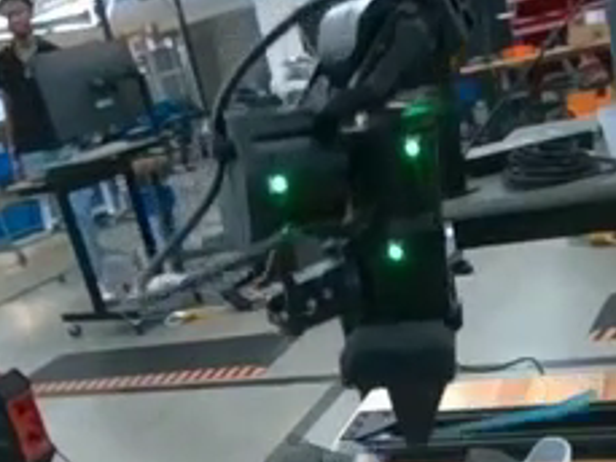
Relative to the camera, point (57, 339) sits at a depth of 474 centimetres.
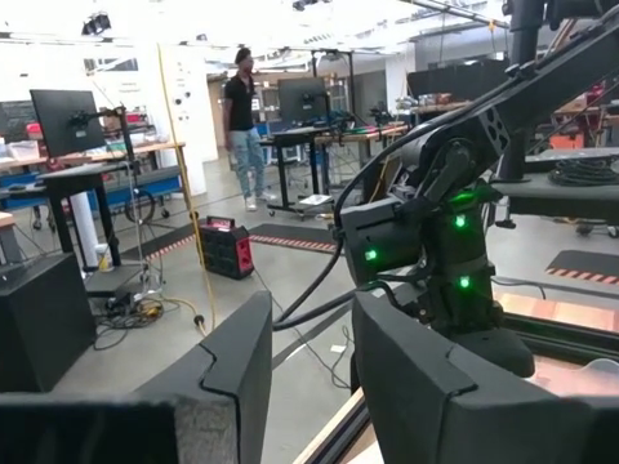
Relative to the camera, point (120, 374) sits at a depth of 208 centimetres.
